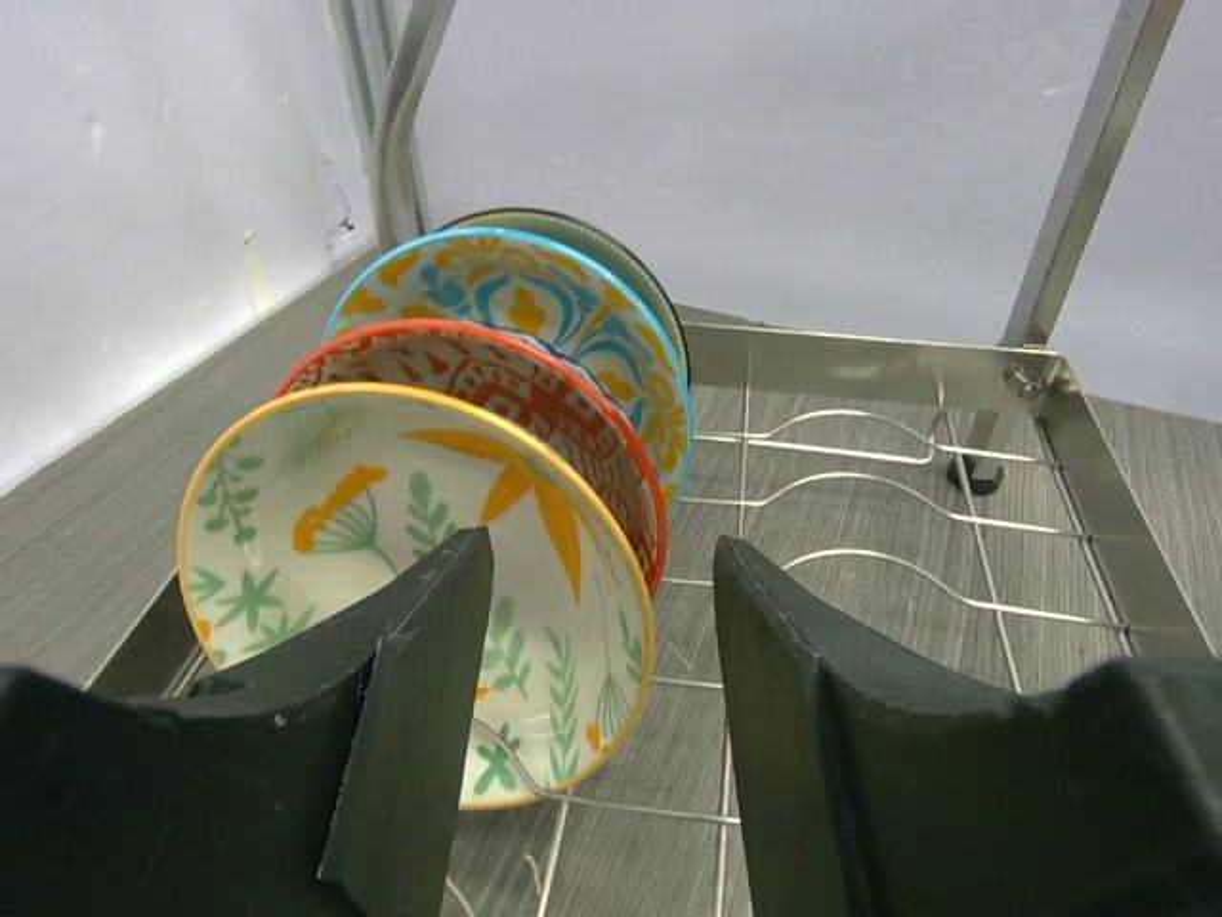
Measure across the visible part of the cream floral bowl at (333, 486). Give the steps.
Real size ≈ 11.7 cm
Edge pixels: (207, 455), (642, 705)
Size in pixels = √((642 − 207)² + (705 − 455)²) = 502 px
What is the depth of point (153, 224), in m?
0.413
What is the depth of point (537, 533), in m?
0.212
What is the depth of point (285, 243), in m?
0.500
